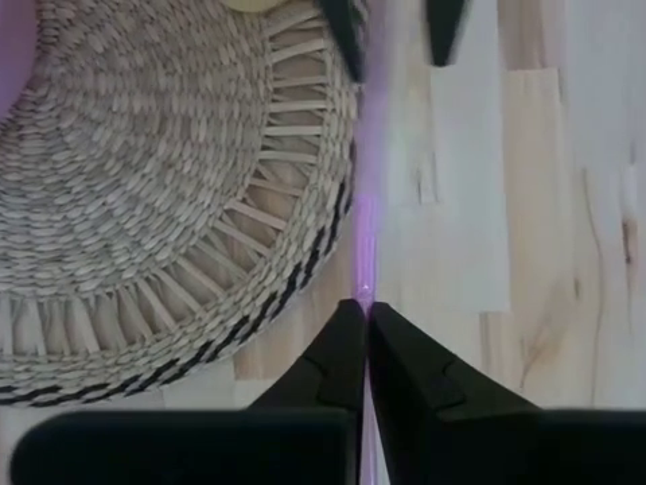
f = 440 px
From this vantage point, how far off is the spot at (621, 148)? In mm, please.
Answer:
Around 269 mm.
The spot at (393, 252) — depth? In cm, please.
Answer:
It's roughly 26.0 cm from the lens.
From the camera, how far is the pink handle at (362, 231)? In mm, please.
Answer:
It's roughly 258 mm from the lens.
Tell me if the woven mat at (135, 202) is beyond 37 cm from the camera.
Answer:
No.
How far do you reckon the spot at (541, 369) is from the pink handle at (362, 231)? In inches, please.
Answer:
Straight line: 5.6 in.
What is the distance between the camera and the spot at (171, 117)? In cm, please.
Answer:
The camera is 24.5 cm from the spot at (171, 117).
